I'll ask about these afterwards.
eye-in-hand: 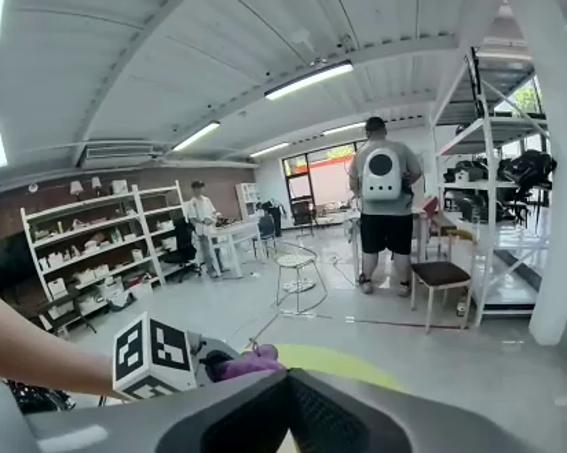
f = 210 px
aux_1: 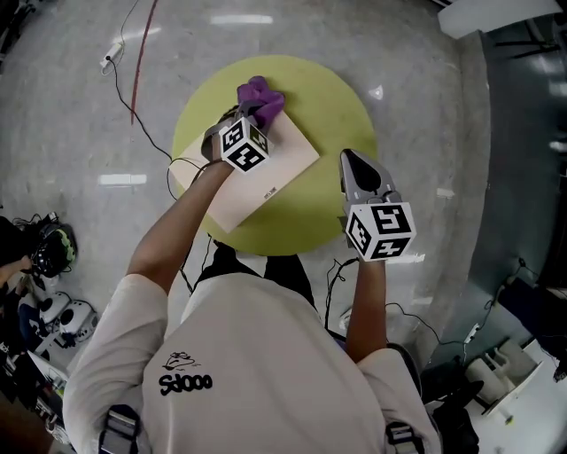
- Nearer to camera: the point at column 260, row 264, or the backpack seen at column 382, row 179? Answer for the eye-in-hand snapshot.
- the backpack seen at column 382, row 179
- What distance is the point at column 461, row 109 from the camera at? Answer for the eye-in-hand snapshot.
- 1.71m
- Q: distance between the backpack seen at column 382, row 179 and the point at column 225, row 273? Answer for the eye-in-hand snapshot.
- 2.89m
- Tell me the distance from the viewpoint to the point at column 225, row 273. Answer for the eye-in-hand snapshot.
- 3.50m
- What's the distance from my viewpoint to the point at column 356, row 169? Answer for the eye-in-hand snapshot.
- 1.82m
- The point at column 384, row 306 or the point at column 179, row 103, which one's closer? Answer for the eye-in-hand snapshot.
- the point at column 384, row 306
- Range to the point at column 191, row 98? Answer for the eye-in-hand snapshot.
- 2.78m
